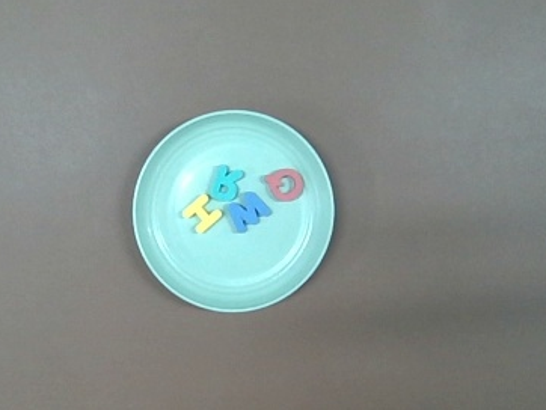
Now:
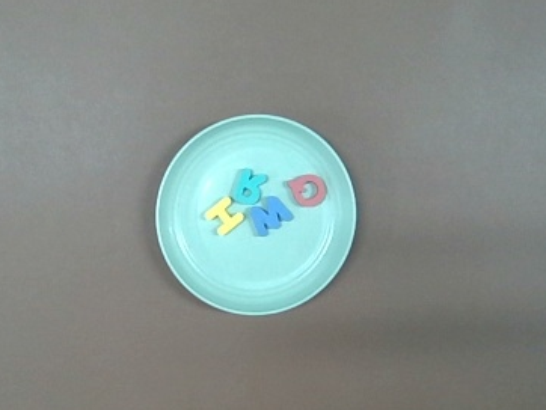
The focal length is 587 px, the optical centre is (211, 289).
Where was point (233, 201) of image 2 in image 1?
[210, 198]
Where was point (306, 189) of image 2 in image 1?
[284, 183]
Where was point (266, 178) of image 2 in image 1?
[242, 174]
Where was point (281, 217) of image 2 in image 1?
[259, 213]
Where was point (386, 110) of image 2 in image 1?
[361, 101]
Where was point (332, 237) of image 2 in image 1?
[311, 231]
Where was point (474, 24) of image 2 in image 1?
[446, 11]
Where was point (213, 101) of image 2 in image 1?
[186, 99]
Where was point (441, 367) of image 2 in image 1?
[427, 357]
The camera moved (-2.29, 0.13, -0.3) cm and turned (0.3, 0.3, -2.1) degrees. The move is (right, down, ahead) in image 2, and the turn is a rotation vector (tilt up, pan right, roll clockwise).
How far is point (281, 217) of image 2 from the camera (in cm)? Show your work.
Same point in image 1: (259, 213)
Lens distortion: small
Corrected for the turn = (259, 213) rotated by (-0.3, -0.3, 2.1) degrees = (259, 218)
Shift in x = 259 − 281 = -22 px
Pixels from centre = 259 − 211 = 48 px
Depth = (focal length × move right − pixels from centre × move ahead) / shift = (587 × (-2.29) − 48 × (-0.3)) / (-22) = (-1344.23 − (-14.4)) / (-22) = -1329.83 / (-22) = 60.4 cm
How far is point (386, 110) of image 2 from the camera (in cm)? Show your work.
Same point in image 1: (361, 101)
Lens distortion: small
Corrected for the turn = (361, 101) rotated by (-0.3, -0.3, 2.1) degrees = (364, 110)
Shift in x = 364 − 386 = -22 px
Pixels from centre = 364 − 211 = 153 px
Depth = (focal length × move right − pixels from centre × move ahead) / shift = (587 × (-2.29) − 153 × (-0.3)) / (-22) = (-1344.23 − (-45.9)) / (-22) = -1298.33 / (-22) = 59.0 cm
